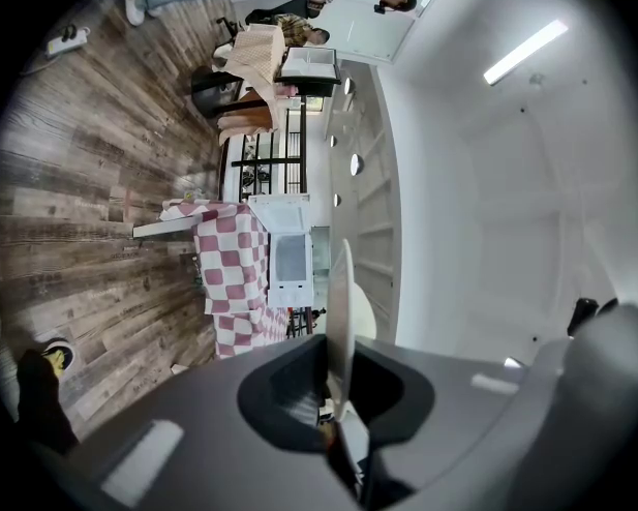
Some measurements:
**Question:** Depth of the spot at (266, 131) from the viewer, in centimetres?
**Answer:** 135.8 centimetres.

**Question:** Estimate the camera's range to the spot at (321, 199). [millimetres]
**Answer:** 5844 millimetres.

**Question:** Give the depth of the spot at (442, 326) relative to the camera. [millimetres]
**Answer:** 2080 millimetres.

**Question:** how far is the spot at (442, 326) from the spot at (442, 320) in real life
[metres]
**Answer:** 0.133 metres.

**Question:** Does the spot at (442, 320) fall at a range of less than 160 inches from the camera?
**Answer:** Yep.

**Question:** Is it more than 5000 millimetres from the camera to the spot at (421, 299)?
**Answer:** Nope.

